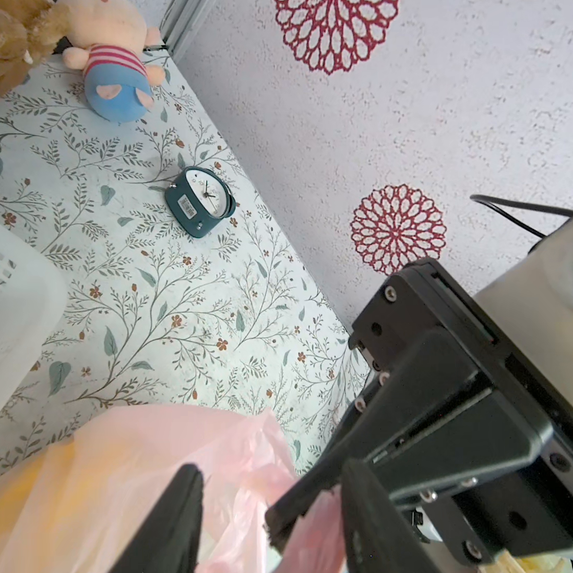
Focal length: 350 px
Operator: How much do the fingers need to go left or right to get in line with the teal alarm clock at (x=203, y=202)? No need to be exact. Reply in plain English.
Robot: The TCP must translate sideways to align with the teal alarm clock at (x=203, y=202), by 4 inches left.
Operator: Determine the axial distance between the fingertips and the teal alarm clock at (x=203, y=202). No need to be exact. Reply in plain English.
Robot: Projected onto the approach axis, the distance from the fingertips to the teal alarm clock at (x=203, y=202) comes to 17 inches.
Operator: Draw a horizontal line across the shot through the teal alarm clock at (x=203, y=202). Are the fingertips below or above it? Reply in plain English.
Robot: In the shot, the fingertips are below the teal alarm clock at (x=203, y=202).
